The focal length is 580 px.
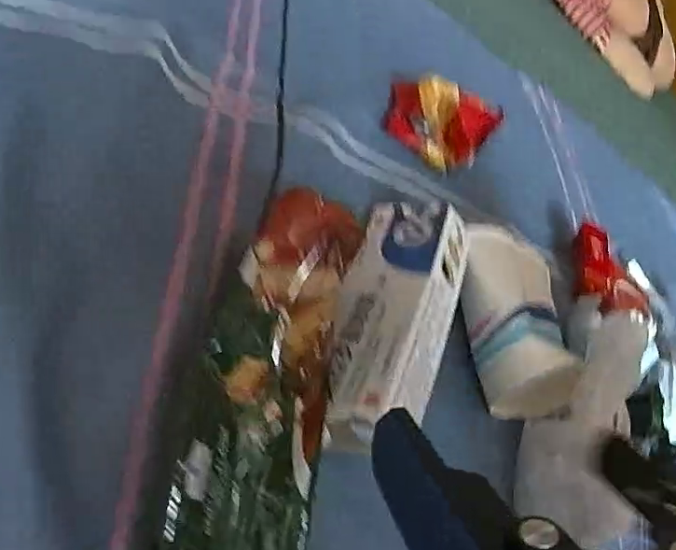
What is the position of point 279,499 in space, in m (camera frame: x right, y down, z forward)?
(-0.015, 0.067, 0.164)

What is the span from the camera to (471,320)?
291 mm

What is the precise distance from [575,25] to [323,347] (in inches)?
41.05

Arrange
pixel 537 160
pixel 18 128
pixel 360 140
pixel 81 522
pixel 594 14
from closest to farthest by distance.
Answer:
pixel 81 522 < pixel 18 128 < pixel 360 140 < pixel 537 160 < pixel 594 14

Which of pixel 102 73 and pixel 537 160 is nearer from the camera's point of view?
pixel 102 73

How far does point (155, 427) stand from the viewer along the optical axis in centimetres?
18.4

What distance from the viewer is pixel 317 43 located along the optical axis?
1.218ft

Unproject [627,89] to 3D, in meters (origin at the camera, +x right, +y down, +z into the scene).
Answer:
(0.587, -0.340, 0.976)

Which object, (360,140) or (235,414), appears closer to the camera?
(235,414)

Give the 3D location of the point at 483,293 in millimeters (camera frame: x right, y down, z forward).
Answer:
(75, 9, 288)

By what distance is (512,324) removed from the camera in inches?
10.87

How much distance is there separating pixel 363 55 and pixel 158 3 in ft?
0.532

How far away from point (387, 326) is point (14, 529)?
0.510ft

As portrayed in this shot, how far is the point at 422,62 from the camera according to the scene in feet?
1.474

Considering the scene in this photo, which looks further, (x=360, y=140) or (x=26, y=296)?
(x=360, y=140)

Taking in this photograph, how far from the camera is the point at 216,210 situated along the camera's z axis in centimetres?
24.5

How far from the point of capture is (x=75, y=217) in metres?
0.200

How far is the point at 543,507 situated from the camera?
0.833 ft

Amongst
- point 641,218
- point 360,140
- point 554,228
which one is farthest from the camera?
point 641,218

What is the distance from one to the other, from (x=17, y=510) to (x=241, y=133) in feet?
0.666

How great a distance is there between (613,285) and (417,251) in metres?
0.214

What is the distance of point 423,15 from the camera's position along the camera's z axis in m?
0.514

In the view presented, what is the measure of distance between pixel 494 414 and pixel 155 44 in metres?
0.255
